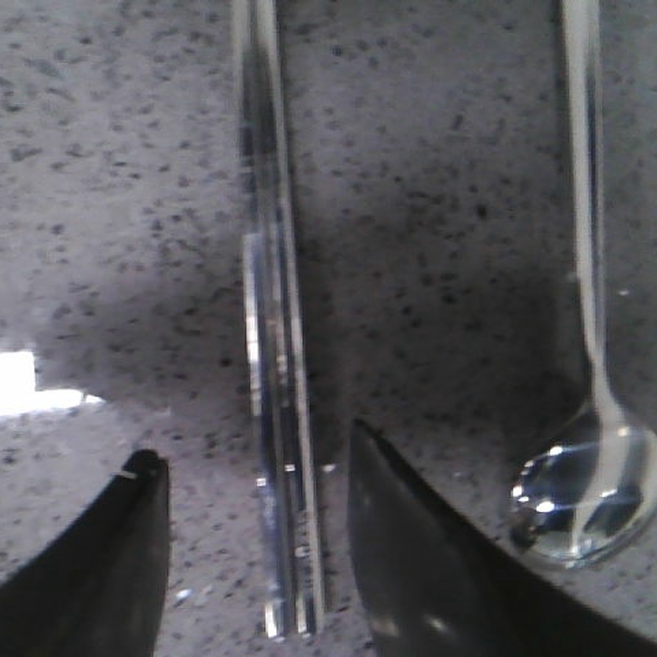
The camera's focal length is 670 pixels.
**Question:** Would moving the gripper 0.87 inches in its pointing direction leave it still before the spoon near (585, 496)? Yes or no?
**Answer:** yes

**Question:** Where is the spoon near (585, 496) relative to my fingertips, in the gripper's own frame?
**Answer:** 3.0 inches to the right, 1.1 inches down, 1.6 inches forward

